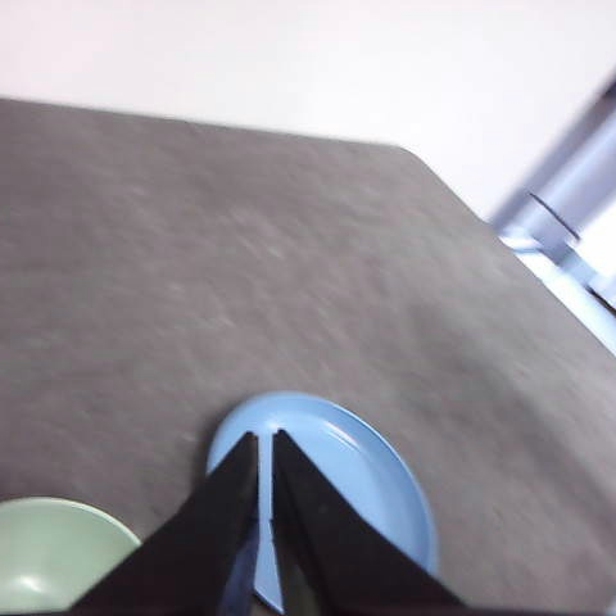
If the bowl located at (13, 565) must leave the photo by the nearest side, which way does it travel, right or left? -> Left
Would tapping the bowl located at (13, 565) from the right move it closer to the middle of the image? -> No
